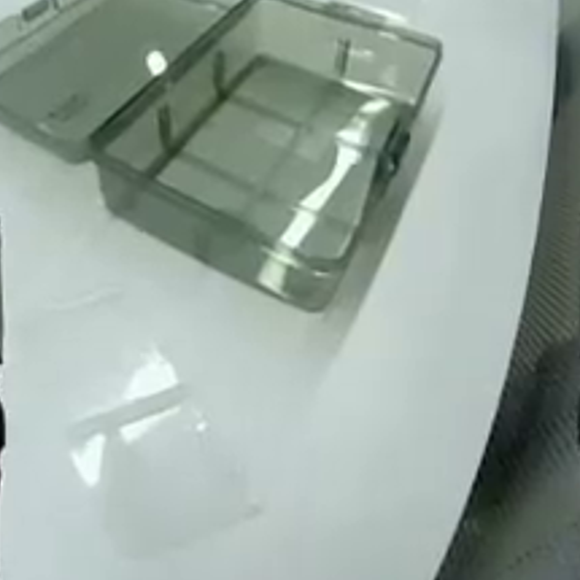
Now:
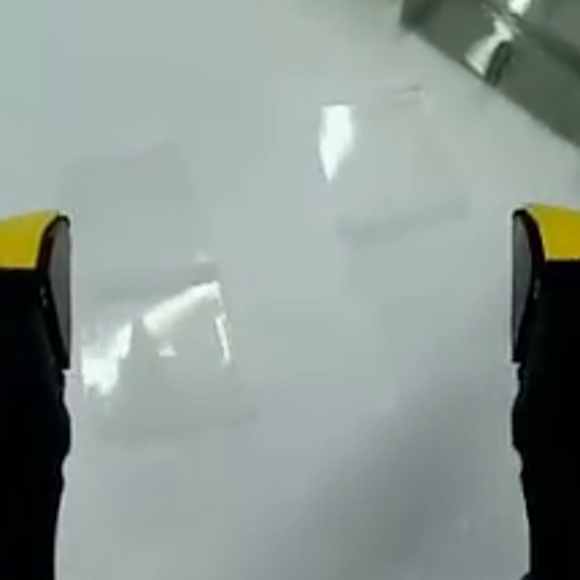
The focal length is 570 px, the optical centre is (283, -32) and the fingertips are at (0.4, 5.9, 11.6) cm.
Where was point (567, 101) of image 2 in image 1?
[298, 262]
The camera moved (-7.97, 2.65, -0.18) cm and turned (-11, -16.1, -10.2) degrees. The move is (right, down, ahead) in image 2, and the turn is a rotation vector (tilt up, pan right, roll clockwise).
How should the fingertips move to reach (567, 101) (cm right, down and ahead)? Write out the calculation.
Same point in image 1: (298, 262)
Lens distortion: too large to triangulate
Depth: about 21.2 cm
Right of the camera: about 11.8 cm
Down from the camera: about 5.5 cm
From the fingertips = (right, down, depth) - fingertips = (11.8, 5.5, 21.2) - (0.4, 5.9, 11.6) = (11.4, -0.4, 9.6) cm
Between the fingers? no
